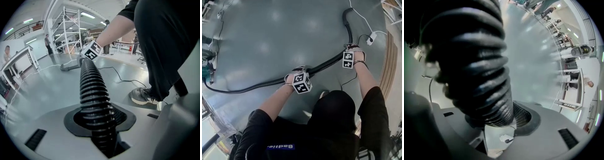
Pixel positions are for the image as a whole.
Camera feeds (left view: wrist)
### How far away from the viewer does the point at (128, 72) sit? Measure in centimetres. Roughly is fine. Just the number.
50

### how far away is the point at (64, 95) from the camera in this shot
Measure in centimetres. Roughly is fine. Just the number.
29

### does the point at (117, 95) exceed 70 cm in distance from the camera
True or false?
False

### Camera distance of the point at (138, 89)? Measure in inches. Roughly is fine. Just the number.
10

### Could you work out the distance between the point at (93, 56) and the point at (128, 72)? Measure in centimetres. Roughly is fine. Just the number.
47

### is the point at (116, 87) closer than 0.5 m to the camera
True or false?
True

